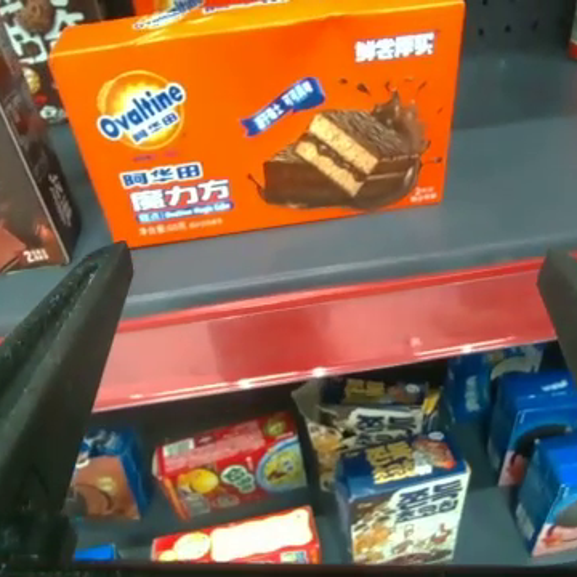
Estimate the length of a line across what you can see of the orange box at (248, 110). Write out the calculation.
Real span ≈ 17.3 cm
Edge pixels: (76, 136), (455, 80)
Apparent span = sqrt((455 - 76)^2 + (136 - 80)^2) = 383 px
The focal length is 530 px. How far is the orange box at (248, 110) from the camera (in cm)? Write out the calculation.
Depth = focal length * real span / apparent span = 530 * 17.3 / 383 = 23.9 cm
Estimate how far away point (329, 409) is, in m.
0.52
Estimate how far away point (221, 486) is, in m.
0.58
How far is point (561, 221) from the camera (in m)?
0.27
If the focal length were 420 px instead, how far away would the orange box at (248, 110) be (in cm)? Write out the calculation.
Depth = focal length * real span / apparent span = 420 * 17.3 / 383 = 19.0 cm
